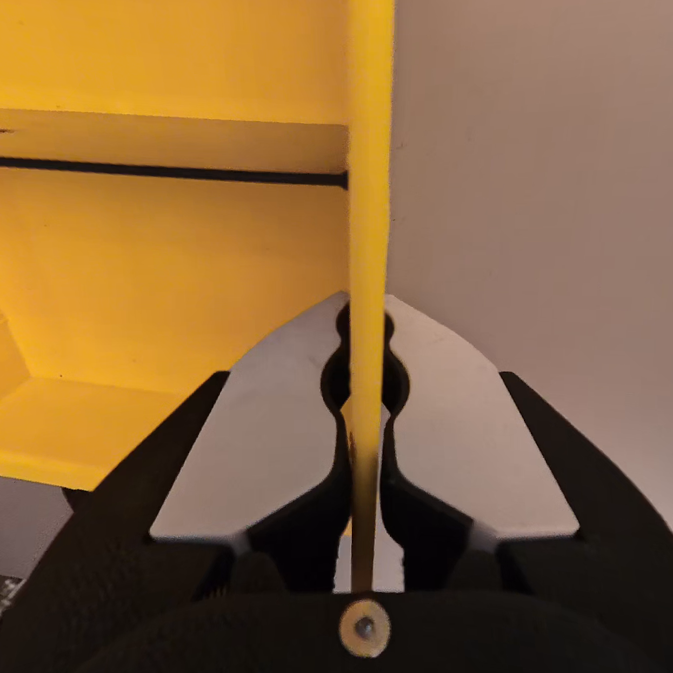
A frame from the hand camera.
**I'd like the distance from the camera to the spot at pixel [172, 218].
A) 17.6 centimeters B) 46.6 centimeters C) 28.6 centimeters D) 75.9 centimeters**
A

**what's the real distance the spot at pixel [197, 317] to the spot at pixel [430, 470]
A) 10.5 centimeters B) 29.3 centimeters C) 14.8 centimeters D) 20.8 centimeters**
C

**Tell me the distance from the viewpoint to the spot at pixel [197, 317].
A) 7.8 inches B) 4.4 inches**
A

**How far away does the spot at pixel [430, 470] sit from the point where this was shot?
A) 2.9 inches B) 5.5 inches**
A

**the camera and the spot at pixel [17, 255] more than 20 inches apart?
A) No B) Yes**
A

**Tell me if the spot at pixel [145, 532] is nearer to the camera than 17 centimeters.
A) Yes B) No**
A

